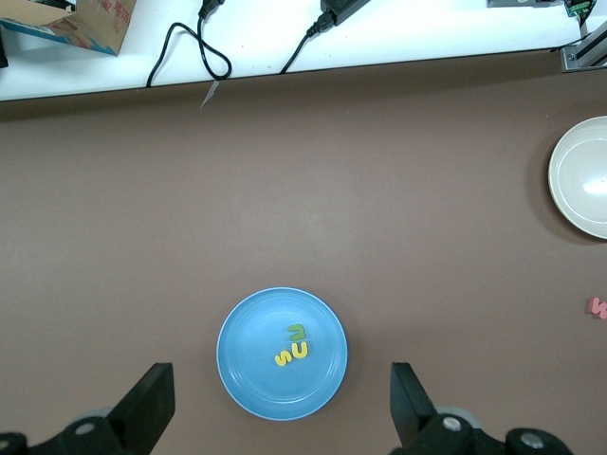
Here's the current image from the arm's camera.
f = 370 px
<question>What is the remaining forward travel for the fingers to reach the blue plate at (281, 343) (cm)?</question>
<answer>39.8 centimetres.</answer>
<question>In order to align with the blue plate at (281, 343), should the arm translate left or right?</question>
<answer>Left.</answer>
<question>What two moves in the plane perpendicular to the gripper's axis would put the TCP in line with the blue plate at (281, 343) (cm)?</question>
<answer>3.0 centimetres left and 14.8 centimetres down.</answer>
